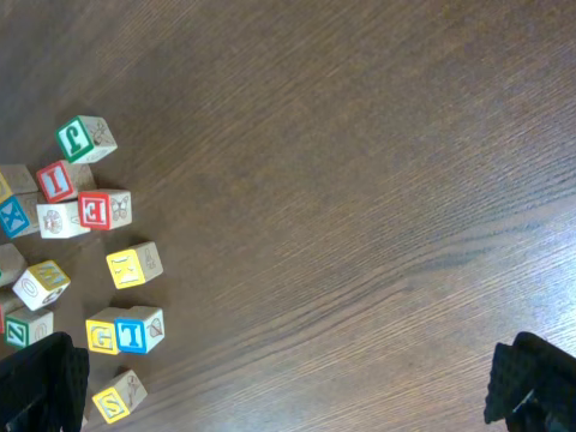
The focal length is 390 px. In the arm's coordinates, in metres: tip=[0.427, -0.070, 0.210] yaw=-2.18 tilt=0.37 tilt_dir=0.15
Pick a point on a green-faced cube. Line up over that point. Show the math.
Green-faced cube: pixel (84, 137)
Where the gripper would land: (343, 217)
Error right in the picture ≈ -0.206 m
Error up in the picture ≈ 0.061 m
Picture right, in the arm's axes = (cos(yaw), sin(yaw)) = (cos(-2.18), sin(-2.18)) = (-0.572, -0.820)
Picture up, in the arm's axes = (-sin(yaw), cos(yaw)) = (0.820, -0.572)
Move = error right × picture right + error up × picture up = -0.206 × (-0.572, -0.820) + 0.061 × (0.820, -0.572) = (0.168, 0.134) m
Target = tip + move = (0.427, -0.070) + (0.168, 0.134) = (0.595, 0.064) m
Length of the move = √(0.168² + 0.134²) = 0.215 m
Lined up already (within 0.02 m)? 0.215 ≥ 0.02, so no
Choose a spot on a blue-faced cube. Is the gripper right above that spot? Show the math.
Blue-faced cube: pixel (141, 329)
Where the gripper would land: (343, 217)
Error right in the picture ≈ -0.165 m
Error up in the picture ≈ -0.101 m
Picture right, in the arm's axes = (cos(yaw), sin(yaw)) = (cos(-2.18), sin(-2.18)) = (-0.572, -0.820)
Picture up, in the arm's axes = (-sin(yaw), cos(yaw)) = (0.820, -0.572)
Move = error right × picture right + error up × picture up = -0.165 × (-0.572, -0.820) + (-0.101) × (0.820, -0.572) = (0.012, 0.193) m
Target = tip + move = (0.427, -0.070) + (0.012, 0.193) = (0.439, 0.123) m
Length of the move = √(0.012² + 0.193²) = 0.193 m
Lined up (within 0.02 m)? 0.193 ≥ 0.02, so no
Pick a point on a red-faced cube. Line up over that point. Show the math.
Red-faced cube: pixel (106, 203)
Where the gripper would land: (343, 217)
Error right in the picture ≈ -0.190 m
Error up in the picture ≈ 0.007 m
Picture right, in the arm's axes = (cos(yaw), sin(yaw)) = (cos(-2.18), sin(-2.18)) = (-0.572, -0.820)
Picture up, in the arm's axes = (-sin(yaw), cos(yaw)) = (0.820, -0.572)
Move = error right × picture right + error up × picture up = -0.190 × (-0.572, -0.820) + 0.007 × (0.820, -0.572) = (0.114, 0.152) m
Target = tip + move = (0.427, -0.070) + (0.114, 0.152) = (0.541, 0.082) m
Length of the move = √(0.114² + 0.152²) = 0.190 m
Lined up already (within 0.02 m)? 0.190 ≥ 0.02, so no
